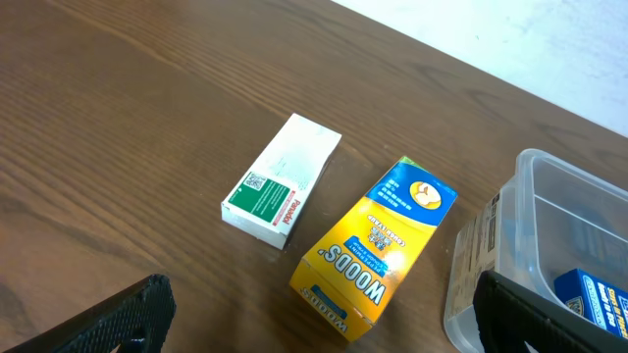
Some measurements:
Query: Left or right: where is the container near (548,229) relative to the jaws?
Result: right
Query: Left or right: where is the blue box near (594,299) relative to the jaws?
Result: right
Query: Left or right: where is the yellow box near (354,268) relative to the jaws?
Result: right
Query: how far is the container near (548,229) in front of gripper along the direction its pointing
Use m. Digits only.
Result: 0.12
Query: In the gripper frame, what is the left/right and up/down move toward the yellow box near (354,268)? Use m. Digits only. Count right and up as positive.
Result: [0.02, -0.07]
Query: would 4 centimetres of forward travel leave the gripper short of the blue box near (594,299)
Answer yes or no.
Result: Yes
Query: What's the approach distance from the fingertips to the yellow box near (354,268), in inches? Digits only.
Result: 3
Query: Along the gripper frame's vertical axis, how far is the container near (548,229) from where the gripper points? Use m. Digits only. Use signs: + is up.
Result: -0.07
